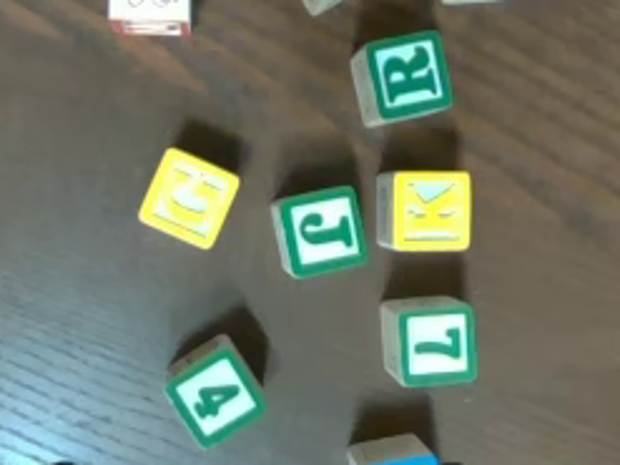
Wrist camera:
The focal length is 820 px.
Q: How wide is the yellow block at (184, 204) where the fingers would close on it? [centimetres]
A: Somewhere near 3.1 centimetres.
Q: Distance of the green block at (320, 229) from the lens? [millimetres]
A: Close to 310 millimetres.
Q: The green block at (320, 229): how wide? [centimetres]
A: About 3.3 centimetres, judging by the image.
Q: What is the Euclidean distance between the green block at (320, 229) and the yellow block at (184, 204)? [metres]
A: About 0.052 metres apart.
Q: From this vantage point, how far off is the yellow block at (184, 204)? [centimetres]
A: It's 30.6 centimetres away.
